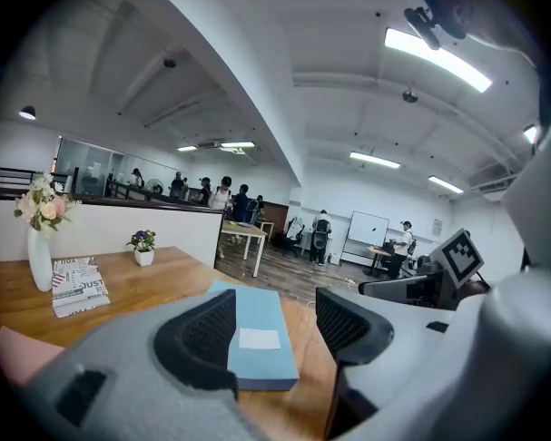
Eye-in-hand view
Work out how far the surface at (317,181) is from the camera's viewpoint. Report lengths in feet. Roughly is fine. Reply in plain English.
Relative to the camera, the surface at (317,181) sits at a depth of 14 feet.

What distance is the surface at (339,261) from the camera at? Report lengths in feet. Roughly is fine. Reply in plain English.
In this image, the depth of the surface at (339,261) is roughly 13 feet.

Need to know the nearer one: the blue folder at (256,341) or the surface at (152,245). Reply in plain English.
Depth-wise, of the blue folder at (256,341) and the surface at (152,245), the nearer is the blue folder at (256,341).

